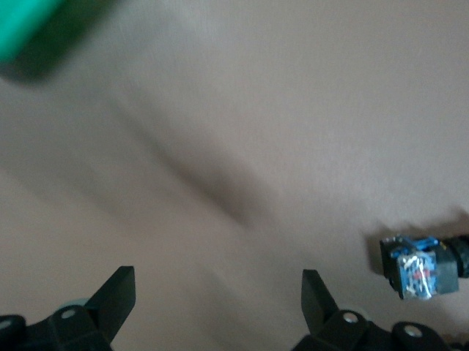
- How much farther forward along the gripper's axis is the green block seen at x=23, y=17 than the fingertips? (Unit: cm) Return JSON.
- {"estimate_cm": 0.9}
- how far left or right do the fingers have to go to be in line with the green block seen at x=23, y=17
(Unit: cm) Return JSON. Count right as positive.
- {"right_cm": -11.0}
